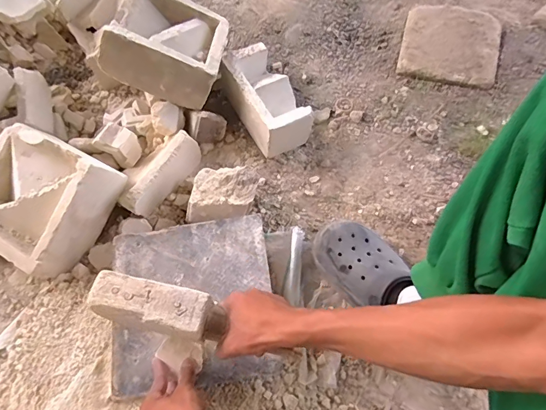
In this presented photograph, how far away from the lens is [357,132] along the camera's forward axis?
81.1 centimetres

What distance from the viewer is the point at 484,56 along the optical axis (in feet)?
2.718

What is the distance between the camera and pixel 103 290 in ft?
1.502

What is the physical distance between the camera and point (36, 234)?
65.9 cm

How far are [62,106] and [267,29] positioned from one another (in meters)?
0.478

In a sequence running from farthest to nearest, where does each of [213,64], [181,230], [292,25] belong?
1. [292,25]
2. [213,64]
3. [181,230]

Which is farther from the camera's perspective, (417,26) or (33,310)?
(417,26)

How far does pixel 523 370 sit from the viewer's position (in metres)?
0.308

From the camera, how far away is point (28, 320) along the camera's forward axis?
0.619 meters

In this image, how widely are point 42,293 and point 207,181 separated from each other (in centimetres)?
32.7

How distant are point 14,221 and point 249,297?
0.439m

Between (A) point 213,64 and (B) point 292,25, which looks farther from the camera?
(B) point 292,25

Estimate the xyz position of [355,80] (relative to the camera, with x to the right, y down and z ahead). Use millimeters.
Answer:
(180, -272, 858)

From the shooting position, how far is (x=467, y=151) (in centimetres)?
78.9

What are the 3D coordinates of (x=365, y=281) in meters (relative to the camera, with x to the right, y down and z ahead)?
(0.143, 0.119, 0.605)

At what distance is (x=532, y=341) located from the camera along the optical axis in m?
0.304

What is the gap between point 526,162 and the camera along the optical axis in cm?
31.8

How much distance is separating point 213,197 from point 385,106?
0.429 metres

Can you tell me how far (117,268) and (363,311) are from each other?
1.319 feet

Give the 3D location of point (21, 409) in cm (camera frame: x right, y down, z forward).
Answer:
(-35.5, 28.8, 55.1)

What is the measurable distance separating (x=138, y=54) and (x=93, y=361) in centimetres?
49.9

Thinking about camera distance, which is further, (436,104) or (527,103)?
(436,104)

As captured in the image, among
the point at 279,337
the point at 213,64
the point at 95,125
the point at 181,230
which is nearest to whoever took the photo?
the point at 279,337
